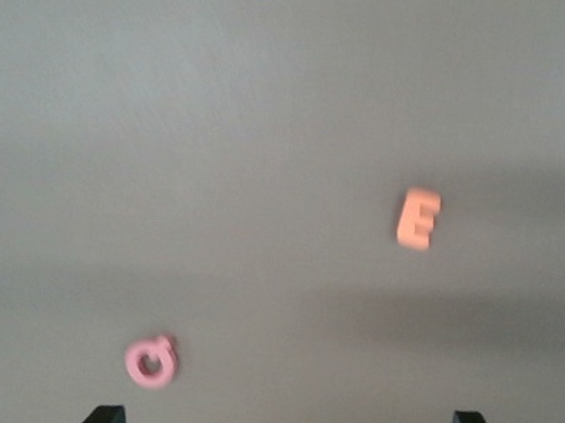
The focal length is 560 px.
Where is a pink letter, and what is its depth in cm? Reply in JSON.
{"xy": [149, 360], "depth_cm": 37.8}
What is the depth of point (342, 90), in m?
0.336
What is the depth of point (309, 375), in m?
0.373
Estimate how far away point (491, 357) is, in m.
0.363
